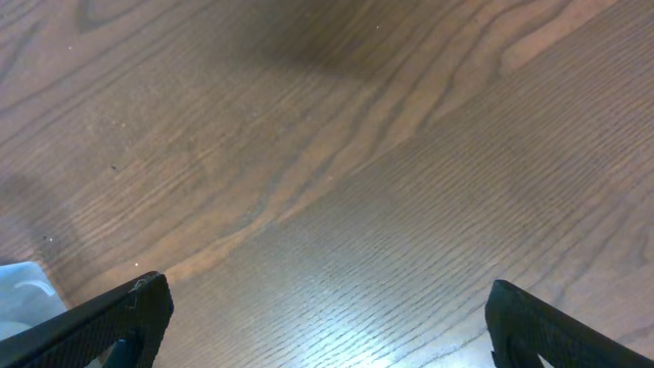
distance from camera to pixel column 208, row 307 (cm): 29.7
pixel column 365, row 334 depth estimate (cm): 28.0
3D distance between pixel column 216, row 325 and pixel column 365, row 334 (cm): 13.3
